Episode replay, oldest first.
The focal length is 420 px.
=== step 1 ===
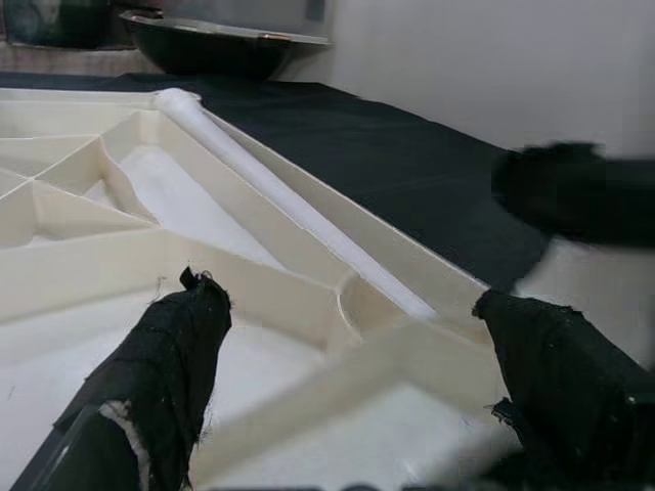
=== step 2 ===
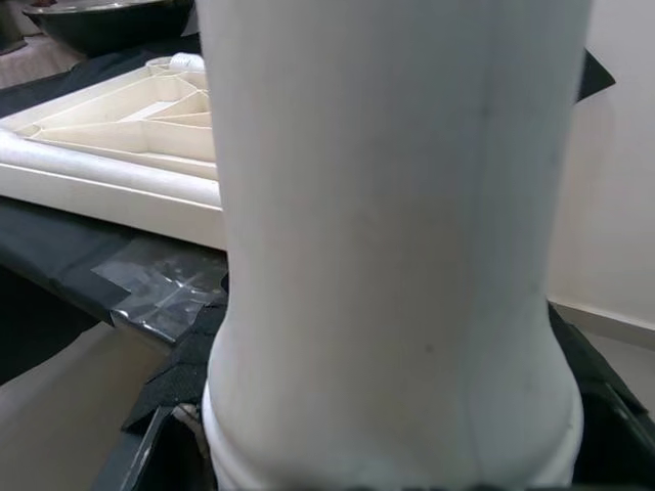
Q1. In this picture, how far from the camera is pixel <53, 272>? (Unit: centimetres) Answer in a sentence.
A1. Along the camera's viewing axis, pixel <53, 272> is 29.3 cm out.

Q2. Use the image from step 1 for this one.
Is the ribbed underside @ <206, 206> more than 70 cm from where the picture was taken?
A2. nope

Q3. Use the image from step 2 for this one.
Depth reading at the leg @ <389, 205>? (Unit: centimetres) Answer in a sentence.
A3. Relative to the camera, the leg @ <389, 205> sits at a depth of 5.0 cm.

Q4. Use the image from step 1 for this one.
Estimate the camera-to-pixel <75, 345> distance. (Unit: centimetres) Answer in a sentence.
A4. From where the picture was taken, pixel <75, 345> is about 18.0 cm away.

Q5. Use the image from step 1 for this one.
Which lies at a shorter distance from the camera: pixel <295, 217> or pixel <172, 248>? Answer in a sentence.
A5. Measured from the camera, the closer of pixel <295, 217> and pixel <172, 248> is pixel <172, 248>.

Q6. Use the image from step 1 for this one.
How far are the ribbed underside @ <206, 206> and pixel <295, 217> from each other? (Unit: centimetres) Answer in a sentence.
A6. Taking depth into account, the ribbed underside @ <206, 206> and pixel <295, 217> are 8.8 cm apart.

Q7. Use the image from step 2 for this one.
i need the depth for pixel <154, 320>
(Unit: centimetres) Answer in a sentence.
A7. Pixel <154, 320> sits 24.7 cm from the camera.

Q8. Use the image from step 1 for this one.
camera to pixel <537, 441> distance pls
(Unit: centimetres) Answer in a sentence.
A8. Pixel <537, 441> appears at a camera distance of 7.8 cm.

